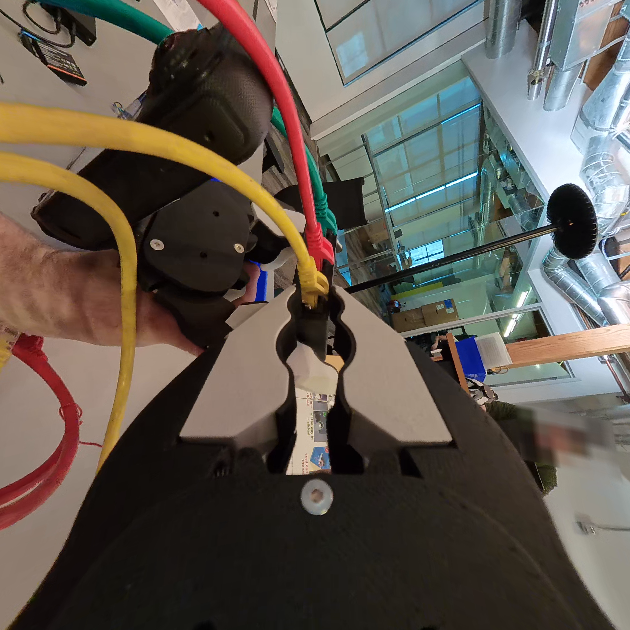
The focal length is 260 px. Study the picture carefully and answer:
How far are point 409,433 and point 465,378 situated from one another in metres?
1.543

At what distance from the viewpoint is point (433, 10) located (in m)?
3.575

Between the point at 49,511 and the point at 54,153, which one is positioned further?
the point at 54,153

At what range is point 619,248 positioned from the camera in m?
2.908

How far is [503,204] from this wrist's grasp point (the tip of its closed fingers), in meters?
5.876

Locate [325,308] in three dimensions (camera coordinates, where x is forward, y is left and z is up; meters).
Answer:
(0.149, -0.006, 0.003)

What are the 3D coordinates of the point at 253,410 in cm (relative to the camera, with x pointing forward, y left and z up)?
(7.0, 1.6, -2.5)

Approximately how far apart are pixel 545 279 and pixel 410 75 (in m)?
3.580

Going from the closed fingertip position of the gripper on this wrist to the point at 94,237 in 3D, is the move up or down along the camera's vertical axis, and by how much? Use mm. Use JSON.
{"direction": "up", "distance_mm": 20}

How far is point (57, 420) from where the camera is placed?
0.288m

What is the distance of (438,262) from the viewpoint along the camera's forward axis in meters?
1.648

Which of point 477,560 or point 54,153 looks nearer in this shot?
point 477,560

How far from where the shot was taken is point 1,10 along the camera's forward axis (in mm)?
380

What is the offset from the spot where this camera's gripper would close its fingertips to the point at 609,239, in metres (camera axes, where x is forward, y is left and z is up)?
(2.753, -3.236, 0.817)

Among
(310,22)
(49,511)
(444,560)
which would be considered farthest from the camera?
(310,22)

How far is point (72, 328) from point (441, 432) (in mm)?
189

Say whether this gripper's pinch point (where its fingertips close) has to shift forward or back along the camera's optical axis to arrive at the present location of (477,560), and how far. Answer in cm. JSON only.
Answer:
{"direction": "back", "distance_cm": 11.0}

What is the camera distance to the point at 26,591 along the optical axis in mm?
241

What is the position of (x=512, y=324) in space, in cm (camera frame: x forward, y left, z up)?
(441.8, -330.4, -15.6)

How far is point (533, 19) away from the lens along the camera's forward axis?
3.322 meters

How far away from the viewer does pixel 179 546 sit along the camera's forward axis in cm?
4.3

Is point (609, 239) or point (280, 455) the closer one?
point (280, 455)

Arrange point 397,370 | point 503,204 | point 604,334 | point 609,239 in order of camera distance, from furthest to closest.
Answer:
point 503,204 > point 609,239 > point 604,334 > point 397,370

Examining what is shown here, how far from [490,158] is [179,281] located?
20.023 ft

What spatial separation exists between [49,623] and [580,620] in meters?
0.079

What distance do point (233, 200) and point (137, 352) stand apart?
32.7 cm

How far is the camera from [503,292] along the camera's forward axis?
491.3 centimetres
